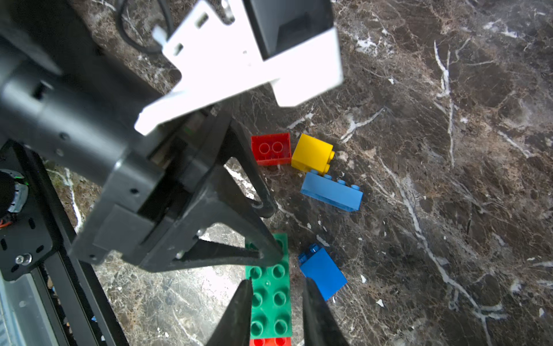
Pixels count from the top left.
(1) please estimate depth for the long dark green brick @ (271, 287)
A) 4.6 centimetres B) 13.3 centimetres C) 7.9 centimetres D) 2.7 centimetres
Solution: B
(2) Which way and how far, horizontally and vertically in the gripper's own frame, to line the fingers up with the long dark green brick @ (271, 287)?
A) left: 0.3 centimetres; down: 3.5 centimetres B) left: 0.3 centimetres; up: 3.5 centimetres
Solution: A
